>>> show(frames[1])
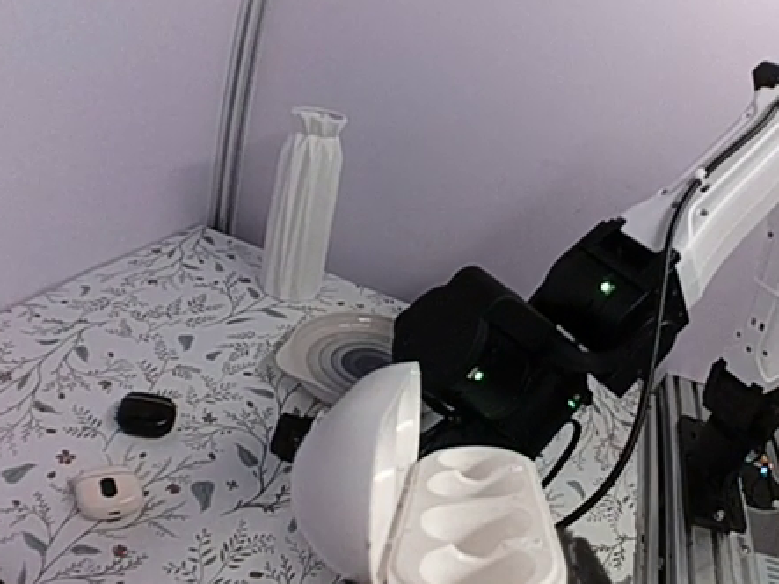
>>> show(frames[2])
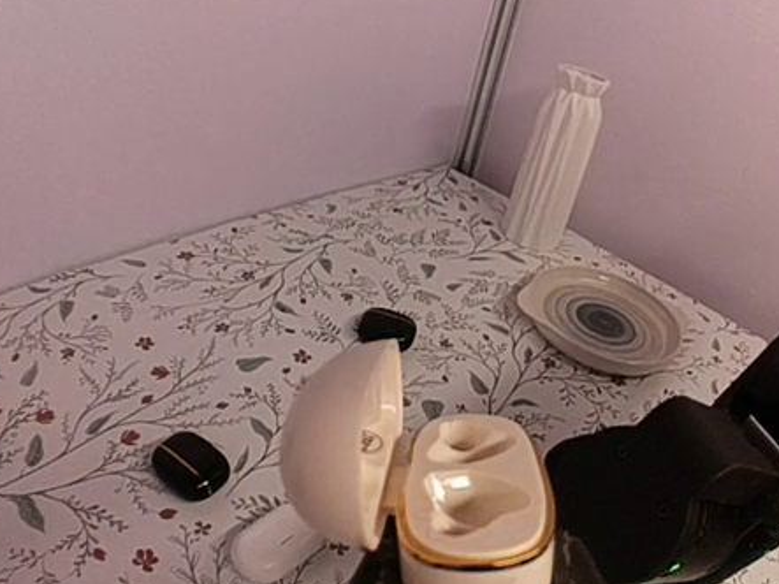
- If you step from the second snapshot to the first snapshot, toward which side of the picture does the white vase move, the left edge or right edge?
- left edge
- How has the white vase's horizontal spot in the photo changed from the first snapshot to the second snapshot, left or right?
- right
